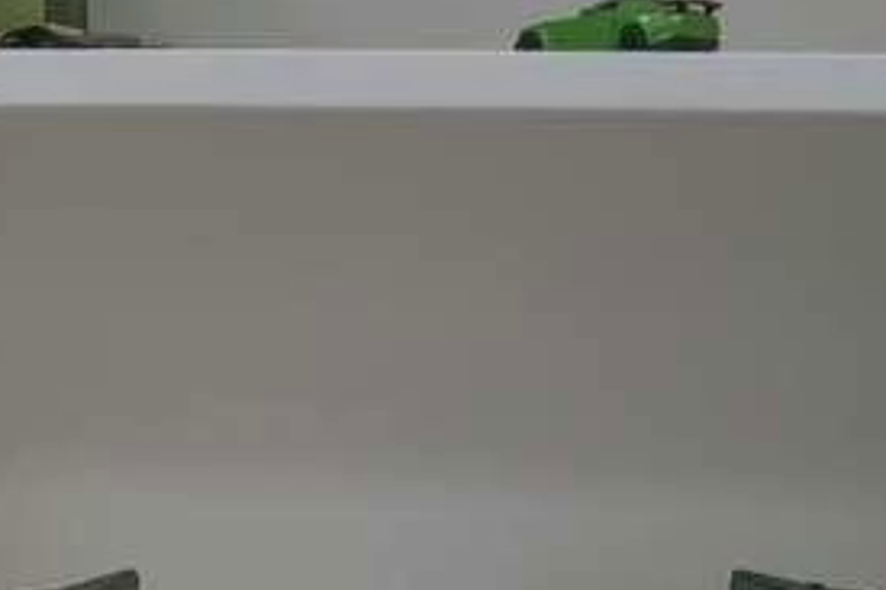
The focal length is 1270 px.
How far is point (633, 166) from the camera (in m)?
0.642
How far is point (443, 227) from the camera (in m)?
0.654
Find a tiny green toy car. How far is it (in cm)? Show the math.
Pixel: (629, 20)
Opposite edges: (539, 24), (720, 24)
Size in the image = 720 − 539 = 181 px
Real size ≈ 6.9 cm
Depth = focal length × real size ÷ size in the image = 1270 × 6.9 ÷ 181 = 48.4 cm
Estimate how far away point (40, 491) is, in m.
0.689
